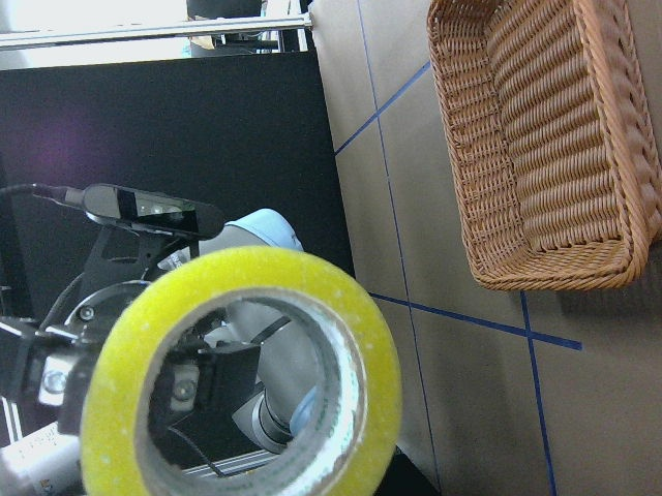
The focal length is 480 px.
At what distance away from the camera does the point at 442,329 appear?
2.816ft

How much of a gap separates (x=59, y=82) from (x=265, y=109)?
0.531 meters

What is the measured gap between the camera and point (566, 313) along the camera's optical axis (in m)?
0.527

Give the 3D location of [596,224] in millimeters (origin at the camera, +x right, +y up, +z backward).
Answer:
(246, 20, -445)

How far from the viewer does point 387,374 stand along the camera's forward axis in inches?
8.81

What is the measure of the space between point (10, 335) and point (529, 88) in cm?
50.2

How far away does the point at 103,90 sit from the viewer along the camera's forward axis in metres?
1.259

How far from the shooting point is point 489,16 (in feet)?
1.790

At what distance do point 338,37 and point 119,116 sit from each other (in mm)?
611

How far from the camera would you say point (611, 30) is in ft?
1.225

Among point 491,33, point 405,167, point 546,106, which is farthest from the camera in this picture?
point 405,167

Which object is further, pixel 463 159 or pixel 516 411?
pixel 516 411

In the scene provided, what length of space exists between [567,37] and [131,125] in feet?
3.696

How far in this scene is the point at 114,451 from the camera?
0.185 metres

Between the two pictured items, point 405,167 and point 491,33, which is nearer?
point 491,33

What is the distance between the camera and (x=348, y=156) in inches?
49.46

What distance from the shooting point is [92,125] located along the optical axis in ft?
4.103

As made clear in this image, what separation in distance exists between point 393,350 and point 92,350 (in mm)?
138

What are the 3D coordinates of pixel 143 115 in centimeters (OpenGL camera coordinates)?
(-50.6, 35.2, -128.0)

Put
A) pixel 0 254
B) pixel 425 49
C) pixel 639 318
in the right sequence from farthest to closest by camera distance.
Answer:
1. pixel 0 254
2. pixel 425 49
3. pixel 639 318

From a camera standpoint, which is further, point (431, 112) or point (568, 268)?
point (431, 112)

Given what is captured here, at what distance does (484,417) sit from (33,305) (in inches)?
43.09

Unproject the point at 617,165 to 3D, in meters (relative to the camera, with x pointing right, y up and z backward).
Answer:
(0.206, 0.058, -0.346)
